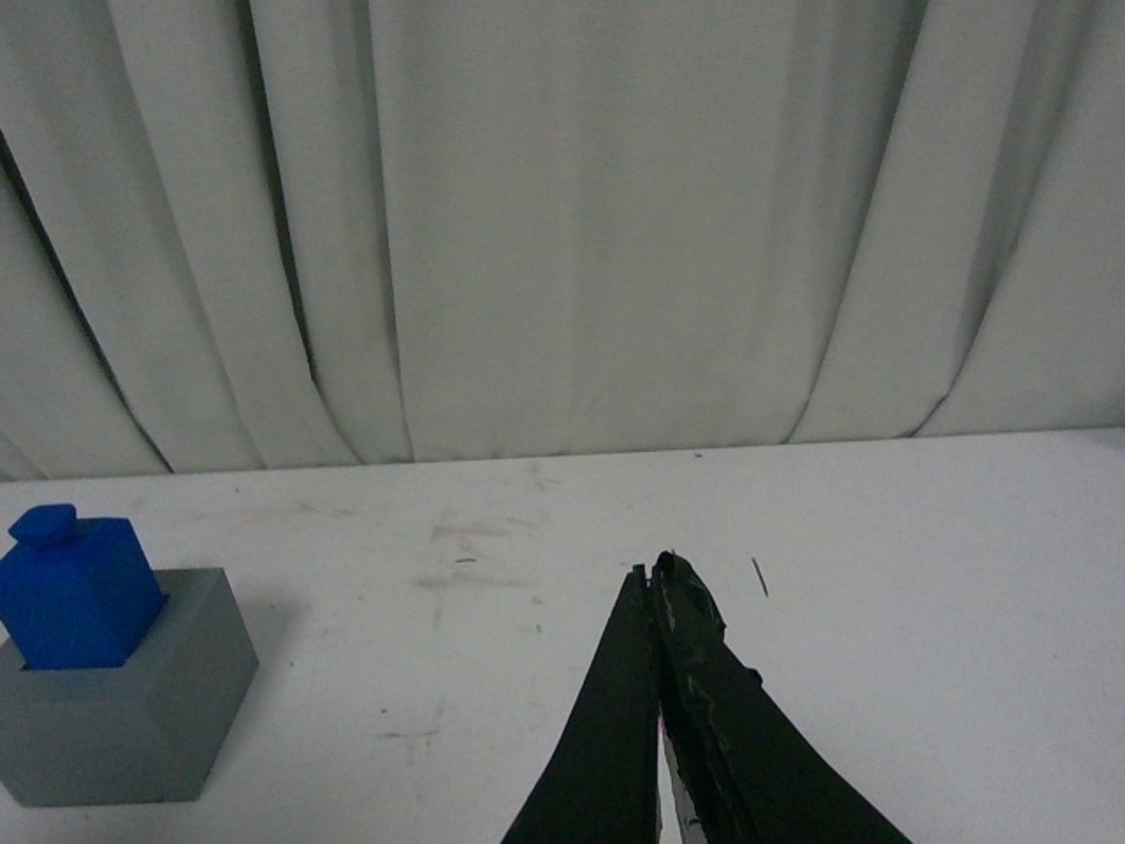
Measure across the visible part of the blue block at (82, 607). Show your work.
Actual span ≈ 7.1 cm
Endpoints: (82, 519), (82, 667)
Span in pixels = 667 - 519 = 148 px
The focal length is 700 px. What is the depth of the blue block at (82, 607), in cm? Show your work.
Distance from the camera = focal length · actual span / span in pixels = 700 · 7.1 / 148 = 33.6 cm
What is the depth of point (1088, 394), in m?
0.621
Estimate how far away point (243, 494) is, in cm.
59.3
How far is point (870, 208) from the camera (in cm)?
48.8
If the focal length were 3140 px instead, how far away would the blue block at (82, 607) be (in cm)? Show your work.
Distance from the camera = focal length · actual span / span in pixels = 3140 · 7.1 / 148 = 150.6 cm
